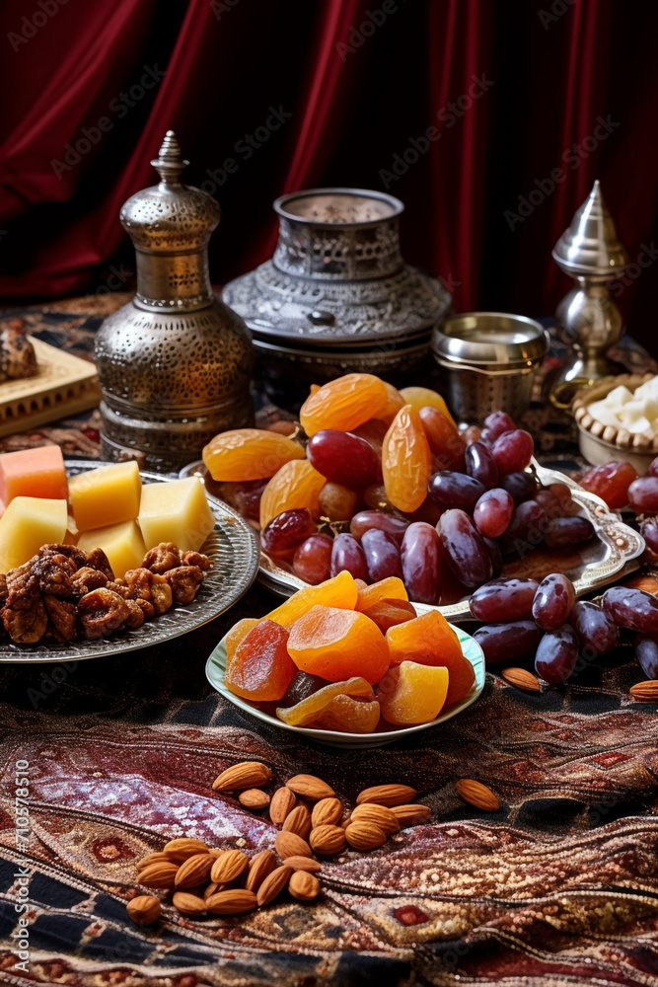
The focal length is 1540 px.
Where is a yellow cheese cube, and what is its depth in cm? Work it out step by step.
Pixel: (176, 514)
Edge pixels: (139, 509), (214, 520)
Apparent span = sqrt((214 - 139)^2 + (520 - 509)^2) = 76 px
Physical span: about 3.4 cm
Depth = focal length * physical span / apparent span = 1540 * 3.4 / 76 = 68.9 cm
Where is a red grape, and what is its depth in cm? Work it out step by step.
Pixel: (421, 563)
Edge pixels: (419, 521), (423, 602)
Apparent span = sqrt((423 - 419)^2 + (602 - 521)^2) = 81 px
Physical span: about 3.6 cm
Depth = focal length * physical span / apparent span = 1540 * 3.6 / 81 = 68.4 cm
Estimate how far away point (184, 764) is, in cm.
61.8
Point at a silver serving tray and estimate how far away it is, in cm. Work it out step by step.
Pixel: (583, 574)
Edge pixels: (263, 559), (642, 543)
Apparent span = sqrt((642 - 263)^2 + (559 - 543)^2) = 379 px
Physical span: about 17.7 cm
Depth = focal length * physical span / apparent span = 1540 * 17.7 / 379 = 71.9 cm
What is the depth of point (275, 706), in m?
0.617
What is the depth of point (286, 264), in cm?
92.8
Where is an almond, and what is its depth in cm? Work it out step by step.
Pixel: (243, 777)
Edge pixels: (212, 785), (269, 770)
Apparent span = sqrt((269 - 212)^2 + (785 - 770)^2) = 59 px
Physical span: about 2.3 cm
Depth = focal length * physical span / apparent span = 1540 * 2.3 / 59 = 60.0 cm
